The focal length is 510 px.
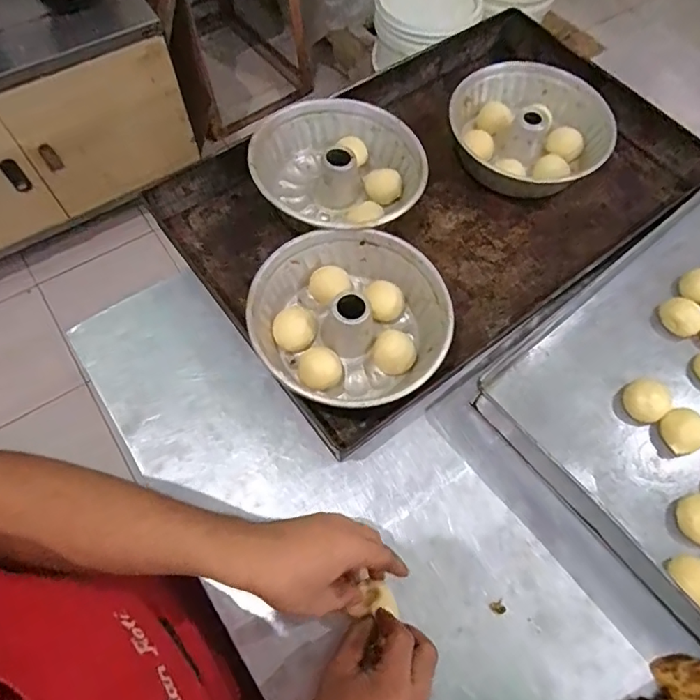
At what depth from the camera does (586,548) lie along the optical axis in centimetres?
52.9

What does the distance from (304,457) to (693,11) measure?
2465mm

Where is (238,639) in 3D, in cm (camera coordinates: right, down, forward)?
(-10.7, 27.6, 48.6)

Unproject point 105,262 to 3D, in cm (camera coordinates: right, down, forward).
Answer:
(-79.7, -28.5, 166.0)

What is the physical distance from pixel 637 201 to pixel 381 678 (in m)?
0.65

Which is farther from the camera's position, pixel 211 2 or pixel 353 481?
pixel 211 2

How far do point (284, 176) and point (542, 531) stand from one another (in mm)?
545

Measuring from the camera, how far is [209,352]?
60.5 centimetres

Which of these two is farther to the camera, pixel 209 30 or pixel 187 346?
pixel 209 30

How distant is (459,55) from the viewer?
767 mm

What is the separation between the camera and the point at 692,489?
0.55 m

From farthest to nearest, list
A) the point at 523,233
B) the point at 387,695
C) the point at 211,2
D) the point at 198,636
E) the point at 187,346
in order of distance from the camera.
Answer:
the point at 211,2
the point at 523,233
the point at 187,346
the point at 198,636
the point at 387,695

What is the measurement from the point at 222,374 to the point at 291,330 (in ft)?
0.31

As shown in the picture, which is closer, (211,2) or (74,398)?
(74,398)

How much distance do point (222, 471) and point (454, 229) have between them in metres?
0.43

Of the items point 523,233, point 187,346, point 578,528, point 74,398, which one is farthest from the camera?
point 74,398

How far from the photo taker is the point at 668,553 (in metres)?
0.53

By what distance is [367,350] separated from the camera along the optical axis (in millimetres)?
595

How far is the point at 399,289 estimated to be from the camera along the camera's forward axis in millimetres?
615

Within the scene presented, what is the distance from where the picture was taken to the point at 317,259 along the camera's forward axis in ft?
2.03

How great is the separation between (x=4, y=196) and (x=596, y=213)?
143.2 cm

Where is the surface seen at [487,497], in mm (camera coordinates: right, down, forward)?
(147, 158, 545)

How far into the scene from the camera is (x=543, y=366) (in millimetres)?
608
